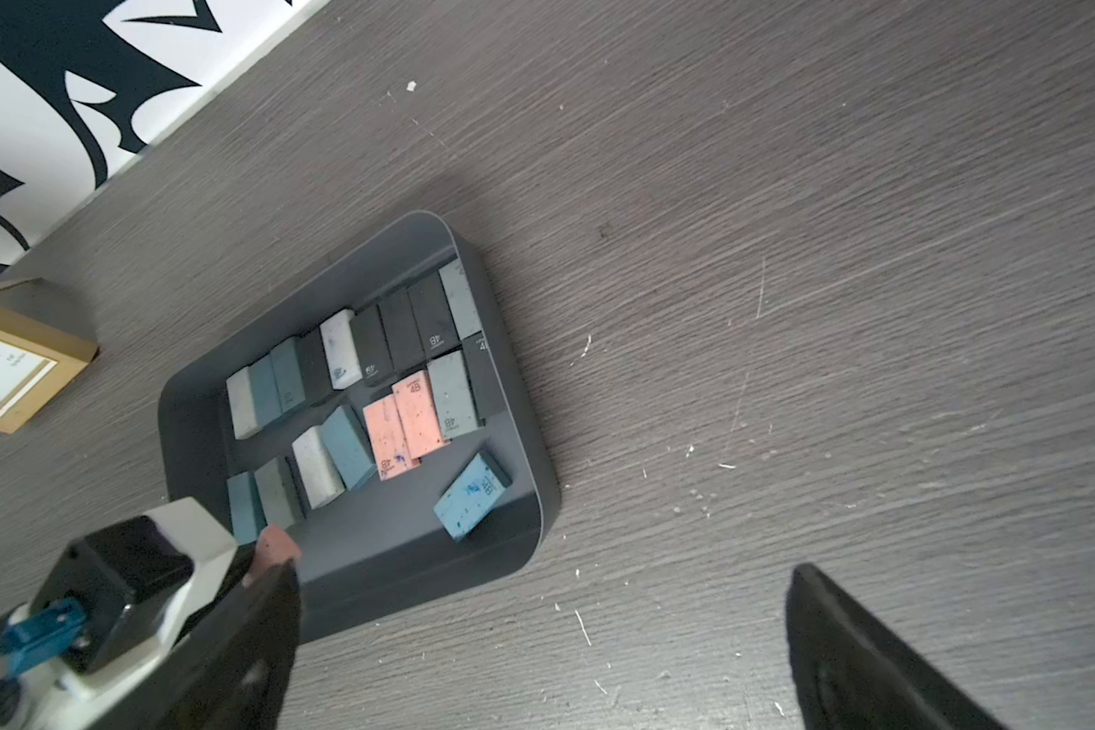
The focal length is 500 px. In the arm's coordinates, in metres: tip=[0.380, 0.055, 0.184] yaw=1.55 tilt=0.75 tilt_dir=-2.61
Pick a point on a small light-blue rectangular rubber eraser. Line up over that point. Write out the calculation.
Small light-blue rectangular rubber eraser: pixel (483, 482)
Spot straight below the gripper: (711, 464)
Error right in the picture ≈ -0.124 m
Error up in the picture ≈ -0.016 m
Picture right, in the arm's axes = (cos(yaw), sin(yaw)) = (cos(1.55), sin(1.55)) = (0.021, 1.000)
Picture up, in the arm's axes = (-sin(yaw), cos(yaw)) = (-1.000, 0.021)
Move = error right * picture right + error up * picture up = -0.124 * (0.021, 1.000) + (-0.016) * (-1.000, 0.021) = (0.013, -0.124) m
Goal = tip + move = (0.380, 0.055) + (0.013, -0.124) = (0.393, -0.069) m
Length of the move = sqrt(0.013^2 + (-0.124)^2) = 0.125 m
Lined up already (within 0.02 m)? 0.125 >= 0.02, so no
